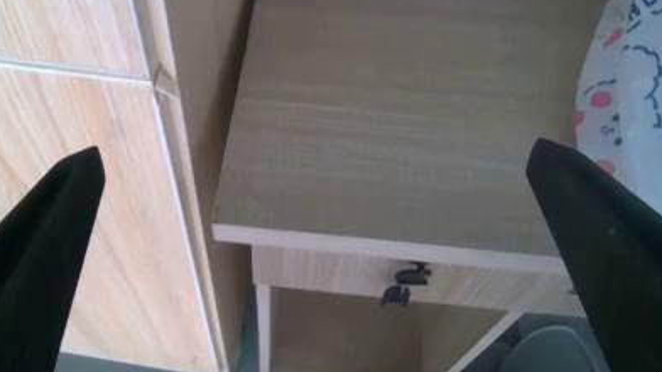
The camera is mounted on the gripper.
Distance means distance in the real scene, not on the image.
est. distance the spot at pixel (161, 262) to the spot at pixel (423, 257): 30.2 centimeters
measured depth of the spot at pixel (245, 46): 60.0 centimeters
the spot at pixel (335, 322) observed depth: 103.7 centimeters
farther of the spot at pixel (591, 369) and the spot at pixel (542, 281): The spot at pixel (591, 369)
